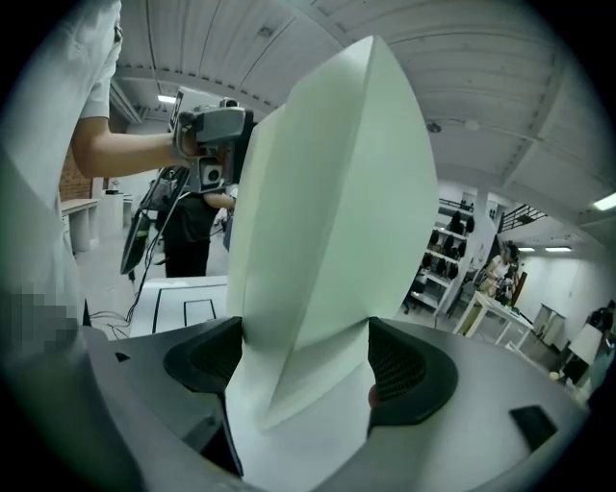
1. Please tell me the depth of the point at (423, 269) as seen from the camera. (in feet) Round it. Spell it out.
Seven feet.
2. Estimate the true distance between the point at (423, 269) and the point at (433, 235). (in feet) Round it. Spell it out.
Two feet.
3. Quick one: depth of the point at (433, 235)? (in feet) Round it. Spell it out.
Seven feet.
4. distance from camera to the point at (440, 251)? (in feet) Round it. Spell it out.
Seven feet.
5. how far is it the point at (440, 251) to the point at (438, 232)
(in feet) Round it. Spell it out.
One foot.
6. depth from camera for the point at (438, 232)
(in feet) Round it. Spell it out.
Six feet.
